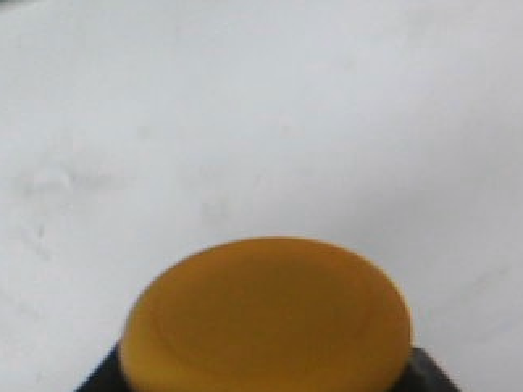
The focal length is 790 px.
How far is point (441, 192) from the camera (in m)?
0.251
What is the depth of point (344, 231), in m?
0.250
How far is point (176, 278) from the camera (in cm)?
11.4
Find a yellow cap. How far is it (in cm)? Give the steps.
Pixel: (263, 342)
Endpoints: (121, 341), (410, 341)
Apparent size = 410 - 121 = 289 px
Actual size ≈ 3.8 cm
Depth = focal length · actual size / apparent size = 790 · 3.8 / 289 = 10.4 cm
